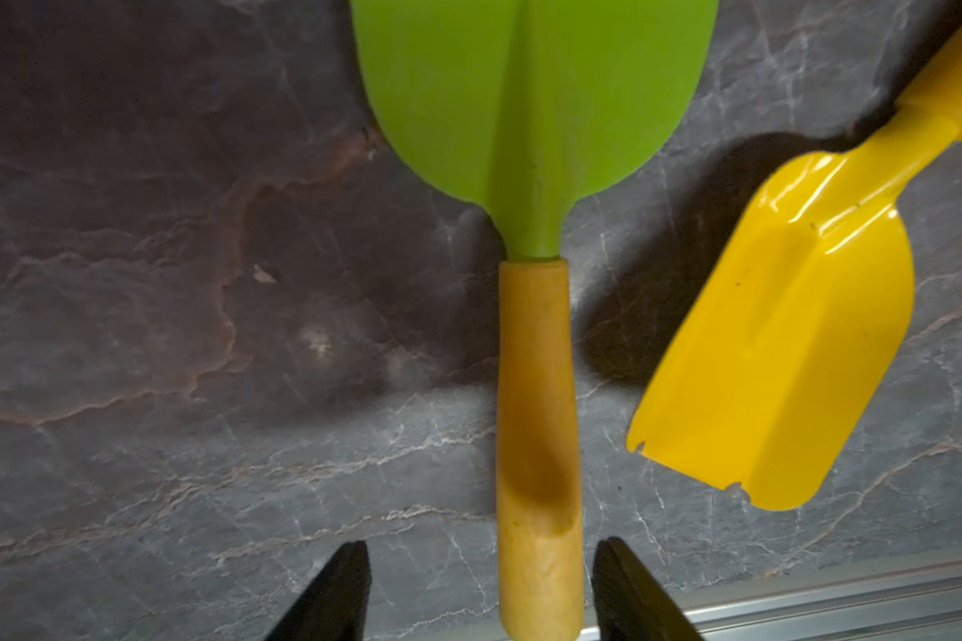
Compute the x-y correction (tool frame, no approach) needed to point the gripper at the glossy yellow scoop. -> Shift it 0.091 m right and 0.033 m up.
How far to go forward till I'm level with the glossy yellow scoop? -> 0.043 m from the fingertips.
